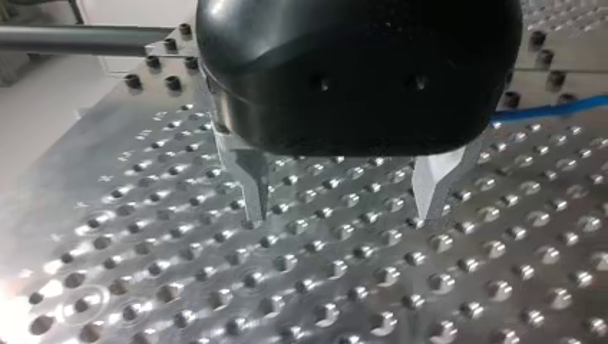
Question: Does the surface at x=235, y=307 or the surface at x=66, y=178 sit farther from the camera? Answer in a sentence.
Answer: For the surface at x=235, y=307 versus the surface at x=66, y=178, the deeper object is the surface at x=66, y=178.

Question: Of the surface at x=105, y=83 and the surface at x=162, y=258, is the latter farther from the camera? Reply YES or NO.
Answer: NO

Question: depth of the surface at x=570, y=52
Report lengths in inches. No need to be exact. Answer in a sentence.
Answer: The distance from the camera to the surface at x=570, y=52 comes out to 12 inches.

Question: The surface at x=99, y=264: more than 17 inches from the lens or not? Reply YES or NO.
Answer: NO

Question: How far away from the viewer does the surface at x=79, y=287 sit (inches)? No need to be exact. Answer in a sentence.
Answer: The distance from the camera to the surface at x=79, y=287 comes out to 7 inches.

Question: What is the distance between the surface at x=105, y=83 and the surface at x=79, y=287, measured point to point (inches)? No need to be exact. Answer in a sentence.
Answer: Measured in 3D, the distance from the surface at x=105, y=83 to the surface at x=79, y=287 is 74 inches.

